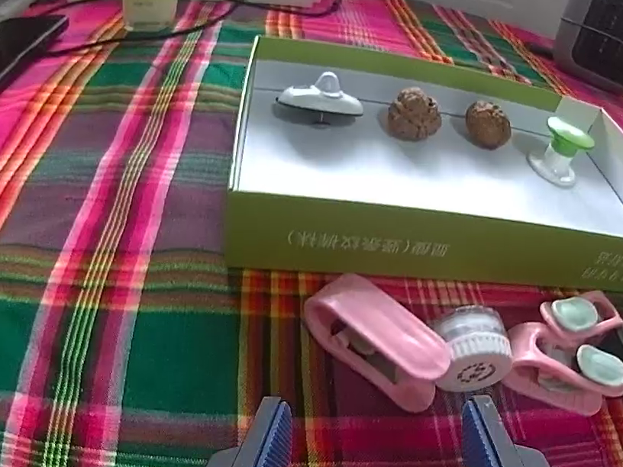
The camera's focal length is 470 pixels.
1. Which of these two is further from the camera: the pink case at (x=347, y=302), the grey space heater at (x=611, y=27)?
The more distant is the grey space heater.
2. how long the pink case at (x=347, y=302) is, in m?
0.04 m, roughly.
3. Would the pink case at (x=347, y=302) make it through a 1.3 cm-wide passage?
no
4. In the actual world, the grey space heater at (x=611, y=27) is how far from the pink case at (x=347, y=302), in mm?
Approximately 464 mm.
